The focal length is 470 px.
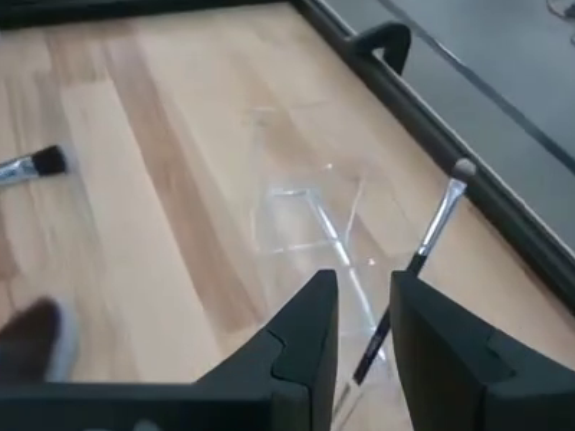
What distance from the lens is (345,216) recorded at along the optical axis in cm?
34.4

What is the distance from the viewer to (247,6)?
53.4 cm

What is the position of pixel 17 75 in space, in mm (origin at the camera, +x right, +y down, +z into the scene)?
(-228, -119, 409)

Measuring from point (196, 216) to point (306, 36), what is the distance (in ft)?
0.900

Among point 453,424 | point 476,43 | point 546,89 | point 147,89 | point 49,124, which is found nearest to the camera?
point 453,424

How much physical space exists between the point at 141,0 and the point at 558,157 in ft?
5.737

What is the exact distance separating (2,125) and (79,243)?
0.445 ft

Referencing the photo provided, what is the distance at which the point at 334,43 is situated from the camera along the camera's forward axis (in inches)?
19.30

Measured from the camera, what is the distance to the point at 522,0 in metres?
2.653

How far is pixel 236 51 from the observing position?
18.59 inches

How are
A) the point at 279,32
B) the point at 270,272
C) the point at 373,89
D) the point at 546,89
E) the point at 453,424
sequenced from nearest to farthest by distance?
the point at 453,424, the point at 270,272, the point at 373,89, the point at 279,32, the point at 546,89

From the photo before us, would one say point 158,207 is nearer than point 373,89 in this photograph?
Yes

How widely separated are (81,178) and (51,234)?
0.168ft

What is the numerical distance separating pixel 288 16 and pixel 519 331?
40.9 centimetres

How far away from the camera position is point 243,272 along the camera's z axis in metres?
0.306

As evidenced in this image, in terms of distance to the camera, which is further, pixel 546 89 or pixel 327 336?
pixel 546 89

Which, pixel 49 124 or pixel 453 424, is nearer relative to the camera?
pixel 453 424

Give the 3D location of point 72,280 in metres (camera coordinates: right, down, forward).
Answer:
(-0.128, 0.039, 0.290)

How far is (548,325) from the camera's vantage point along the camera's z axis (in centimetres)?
30.1

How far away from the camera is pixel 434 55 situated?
2160 millimetres

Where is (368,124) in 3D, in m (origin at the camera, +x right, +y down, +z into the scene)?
(0.074, -0.082, 0.418)

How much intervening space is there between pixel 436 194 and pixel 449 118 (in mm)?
1618

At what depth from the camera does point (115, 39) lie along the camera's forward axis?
460 millimetres
